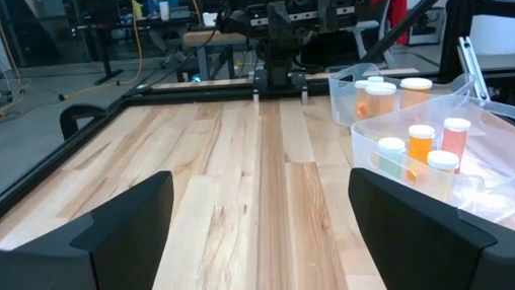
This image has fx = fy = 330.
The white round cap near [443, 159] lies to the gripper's right.
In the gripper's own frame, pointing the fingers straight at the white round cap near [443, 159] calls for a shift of 0.200 m to the right and 0.084 m down.
